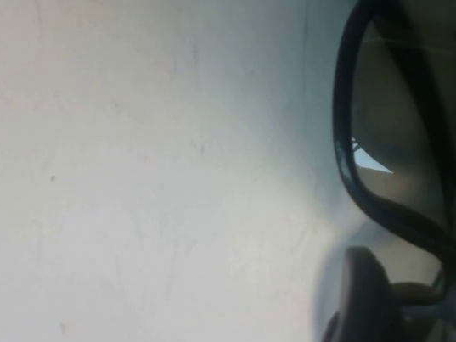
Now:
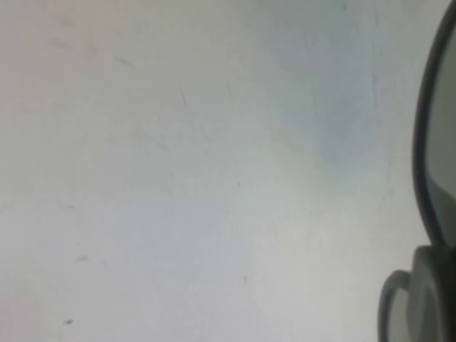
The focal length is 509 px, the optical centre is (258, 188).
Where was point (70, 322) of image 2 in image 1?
out of view
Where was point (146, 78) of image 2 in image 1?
out of view
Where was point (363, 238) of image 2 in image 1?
[258, 275]
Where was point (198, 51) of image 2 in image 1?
out of view
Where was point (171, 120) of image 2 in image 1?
out of view
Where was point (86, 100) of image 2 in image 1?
out of view
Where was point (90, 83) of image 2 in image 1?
out of view
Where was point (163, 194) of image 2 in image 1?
out of view
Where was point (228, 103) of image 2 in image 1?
out of view
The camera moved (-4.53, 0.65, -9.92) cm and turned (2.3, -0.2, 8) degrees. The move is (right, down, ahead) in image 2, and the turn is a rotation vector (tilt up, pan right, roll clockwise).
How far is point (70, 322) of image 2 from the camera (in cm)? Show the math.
Match in image 1: out of view, so can't triangulate
Depth by eye ~ 24.8 cm
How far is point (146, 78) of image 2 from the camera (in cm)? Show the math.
Match in image 1: out of view, so can't triangulate
Depth by eye ~ 20.8 cm
